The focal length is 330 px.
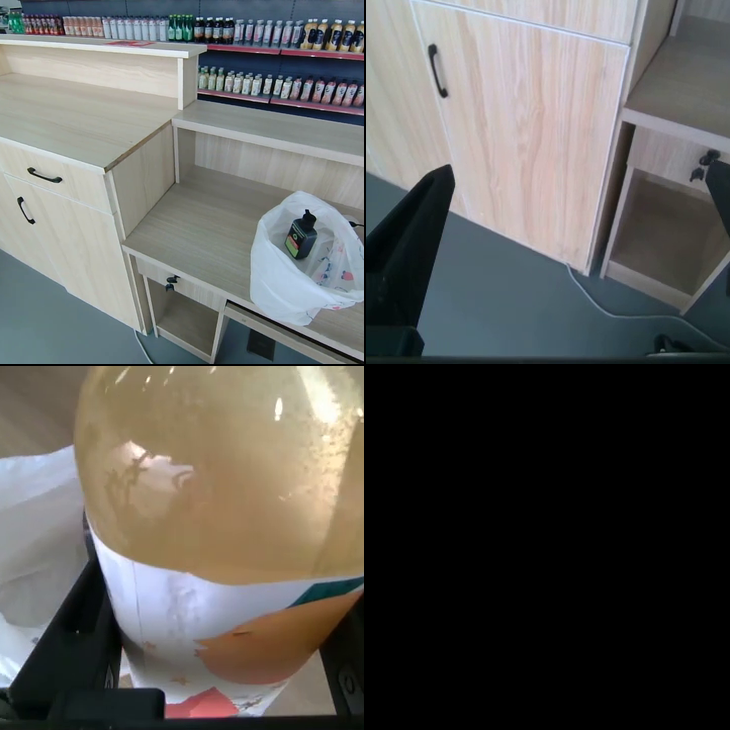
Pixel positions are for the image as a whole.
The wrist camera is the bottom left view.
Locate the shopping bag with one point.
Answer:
(2, 589)

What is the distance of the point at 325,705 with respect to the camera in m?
0.38

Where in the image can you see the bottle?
(255, 507)

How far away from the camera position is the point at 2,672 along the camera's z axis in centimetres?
30.0

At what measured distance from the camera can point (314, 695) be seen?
1.276 ft

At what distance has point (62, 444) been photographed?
49.8 centimetres

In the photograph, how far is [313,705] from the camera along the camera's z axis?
38.4cm
